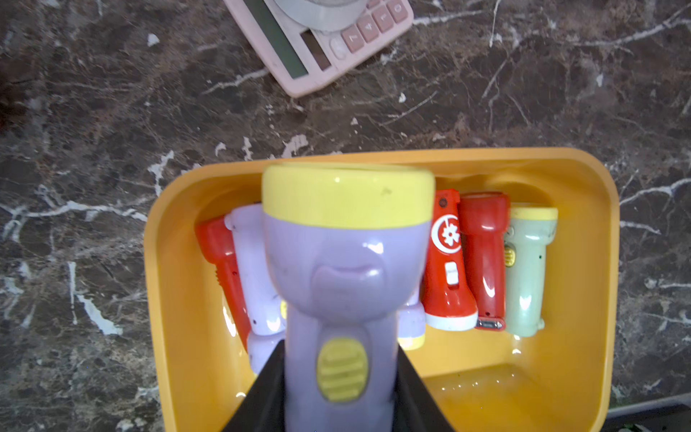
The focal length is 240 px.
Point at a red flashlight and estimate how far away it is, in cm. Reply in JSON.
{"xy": [483, 209], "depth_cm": 21.2}
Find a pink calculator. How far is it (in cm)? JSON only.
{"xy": [306, 57], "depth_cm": 19.8}
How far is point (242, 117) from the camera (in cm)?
22.3
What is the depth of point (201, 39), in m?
0.214
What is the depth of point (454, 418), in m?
0.235
